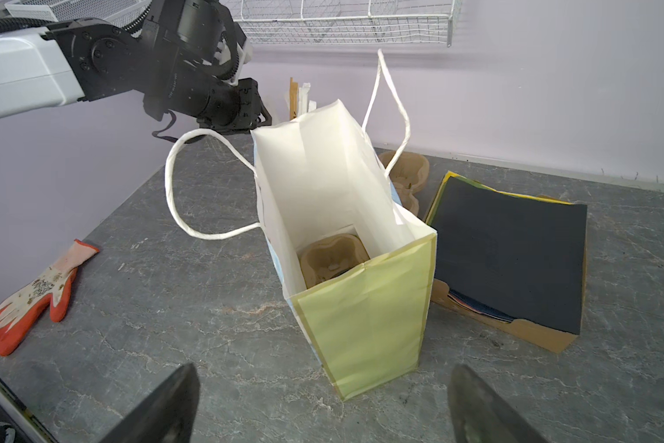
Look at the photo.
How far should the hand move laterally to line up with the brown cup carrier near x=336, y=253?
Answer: For the brown cup carrier near x=336, y=253: 2.9 cm right.
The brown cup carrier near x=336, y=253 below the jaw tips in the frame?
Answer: No.
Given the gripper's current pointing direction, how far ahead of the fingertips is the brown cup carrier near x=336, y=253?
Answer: Roughly 35.4 cm.
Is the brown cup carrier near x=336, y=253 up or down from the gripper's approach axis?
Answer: To aim directly at the brown cup carrier near x=336, y=253, the end effector must shift, in its own frame, down.
